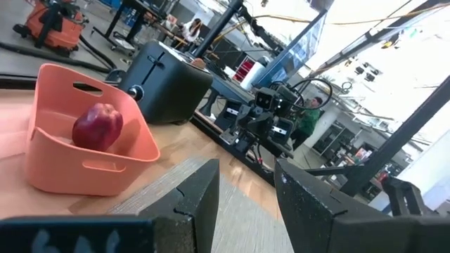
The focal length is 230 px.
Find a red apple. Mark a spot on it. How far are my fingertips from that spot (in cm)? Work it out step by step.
Where the fingertips would meet: at (248, 168), depth ≈ 11.0 cm
Red apple: at (97, 126), depth ≈ 32.0 cm
Forward = object depth - fingertip depth = 32.0 - 11.0 = 21.0 cm
Right of the fingertips ≈ -19.3 cm
Down from the fingertips ≈ -2.2 cm
Total distance = sqrt(forward^2 + right^2 + down^2) = sqrt(21.0^2 + (-19.3)^2 + (-2.2)^2) = 28.6 cm
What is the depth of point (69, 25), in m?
2.891
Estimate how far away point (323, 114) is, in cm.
467.5
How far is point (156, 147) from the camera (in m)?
0.324
